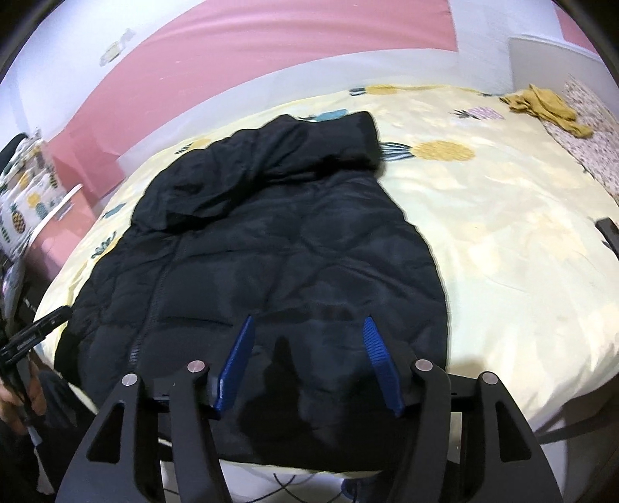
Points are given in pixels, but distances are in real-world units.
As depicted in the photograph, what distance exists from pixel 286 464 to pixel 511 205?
1.112 ft

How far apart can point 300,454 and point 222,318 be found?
0.113 m

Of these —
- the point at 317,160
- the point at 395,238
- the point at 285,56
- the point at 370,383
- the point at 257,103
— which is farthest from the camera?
the point at 257,103

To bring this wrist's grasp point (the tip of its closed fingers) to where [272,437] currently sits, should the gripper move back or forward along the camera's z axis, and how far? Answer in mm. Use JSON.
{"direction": "back", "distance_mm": 22}

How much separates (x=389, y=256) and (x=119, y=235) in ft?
2.014

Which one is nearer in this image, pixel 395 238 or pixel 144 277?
pixel 395 238

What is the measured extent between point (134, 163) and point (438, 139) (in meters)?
1.331

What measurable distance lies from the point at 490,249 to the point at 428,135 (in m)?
0.341

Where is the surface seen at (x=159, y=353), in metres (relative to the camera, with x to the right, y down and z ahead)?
(-0.121, 0.075, 0.157)

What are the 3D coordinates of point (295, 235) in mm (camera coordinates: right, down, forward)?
(-12, -23, 225)

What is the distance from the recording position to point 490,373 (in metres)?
0.061

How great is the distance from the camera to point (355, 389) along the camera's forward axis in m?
0.114

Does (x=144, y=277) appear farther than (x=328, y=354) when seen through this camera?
Yes

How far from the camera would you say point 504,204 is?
0.711 feet

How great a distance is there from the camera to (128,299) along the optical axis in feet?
0.699

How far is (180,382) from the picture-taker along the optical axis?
0.202ft

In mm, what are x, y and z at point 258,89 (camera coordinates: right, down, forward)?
(-194, -661, 742)

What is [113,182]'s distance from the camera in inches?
39.73

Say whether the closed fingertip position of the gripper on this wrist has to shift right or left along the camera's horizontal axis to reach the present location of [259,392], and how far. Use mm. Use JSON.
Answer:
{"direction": "left", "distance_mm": 30}

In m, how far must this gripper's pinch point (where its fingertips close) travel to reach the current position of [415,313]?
0.065

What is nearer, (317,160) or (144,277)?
(144,277)

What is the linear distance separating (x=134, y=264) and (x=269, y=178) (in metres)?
0.219

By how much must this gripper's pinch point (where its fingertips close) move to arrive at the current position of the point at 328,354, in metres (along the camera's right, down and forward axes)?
(0.010, 0.018, 0.003)

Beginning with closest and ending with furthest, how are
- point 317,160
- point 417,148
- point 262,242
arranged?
point 262,242, point 317,160, point 417,148

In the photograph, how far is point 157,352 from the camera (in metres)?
0.158

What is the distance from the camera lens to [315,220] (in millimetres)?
234

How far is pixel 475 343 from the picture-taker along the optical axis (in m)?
0.135
